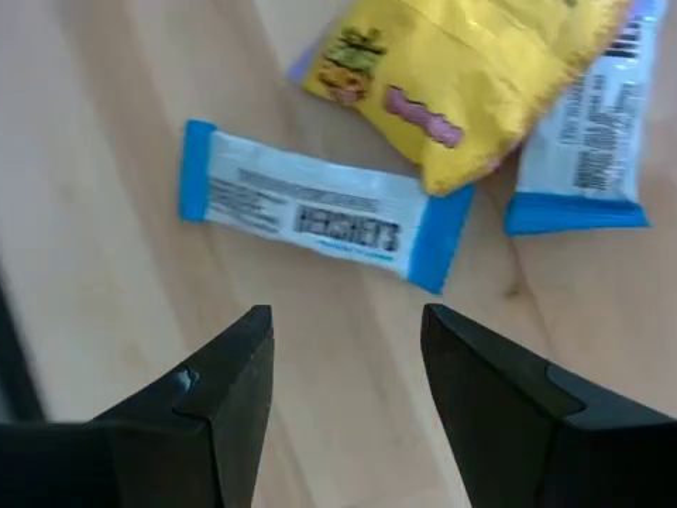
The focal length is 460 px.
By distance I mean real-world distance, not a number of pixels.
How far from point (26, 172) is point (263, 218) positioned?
0.358 ft

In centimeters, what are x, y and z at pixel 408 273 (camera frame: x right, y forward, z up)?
(2.0, 13.5, -0.6)

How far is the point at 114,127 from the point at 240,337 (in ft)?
0.395

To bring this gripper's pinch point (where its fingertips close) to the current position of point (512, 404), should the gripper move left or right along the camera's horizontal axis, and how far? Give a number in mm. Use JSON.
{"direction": "right", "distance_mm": 22}

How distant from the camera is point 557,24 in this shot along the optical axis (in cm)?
10.2

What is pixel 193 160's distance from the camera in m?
0.150

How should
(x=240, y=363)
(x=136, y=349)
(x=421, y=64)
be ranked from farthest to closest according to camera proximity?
(x=136, y=349), (x=421, y=64), (x=240, y=363)

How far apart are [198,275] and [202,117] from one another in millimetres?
55

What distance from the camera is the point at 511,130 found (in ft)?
0.354

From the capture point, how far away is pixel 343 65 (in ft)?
0.417

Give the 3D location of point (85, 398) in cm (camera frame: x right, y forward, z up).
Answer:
(-9.8, 17.2, -5.6)

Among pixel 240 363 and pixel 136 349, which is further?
pixel 136 349

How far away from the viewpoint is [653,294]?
12.8 cm

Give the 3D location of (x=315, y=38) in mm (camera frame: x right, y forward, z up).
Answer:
(-8, 147, 69)

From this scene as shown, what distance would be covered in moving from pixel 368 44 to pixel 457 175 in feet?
0.138

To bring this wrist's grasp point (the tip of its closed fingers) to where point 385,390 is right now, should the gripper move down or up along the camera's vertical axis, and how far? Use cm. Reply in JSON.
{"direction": "down", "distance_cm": 2.5}

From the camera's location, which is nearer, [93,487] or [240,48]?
[93,487]

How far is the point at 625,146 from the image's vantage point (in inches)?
4.27

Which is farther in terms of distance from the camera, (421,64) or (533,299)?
(533,299)

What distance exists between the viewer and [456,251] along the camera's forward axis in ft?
0.455

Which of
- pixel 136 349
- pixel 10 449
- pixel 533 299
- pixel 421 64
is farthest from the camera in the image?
pixel 136 349

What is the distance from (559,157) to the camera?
11.1 cm

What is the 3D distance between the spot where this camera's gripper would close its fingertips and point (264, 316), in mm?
25

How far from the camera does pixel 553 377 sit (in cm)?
7.3

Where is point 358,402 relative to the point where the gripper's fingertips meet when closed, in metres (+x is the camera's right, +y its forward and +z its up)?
(0.001, 0.038, -0.030)

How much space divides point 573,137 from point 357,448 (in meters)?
0.109

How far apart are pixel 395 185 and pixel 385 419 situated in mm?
74
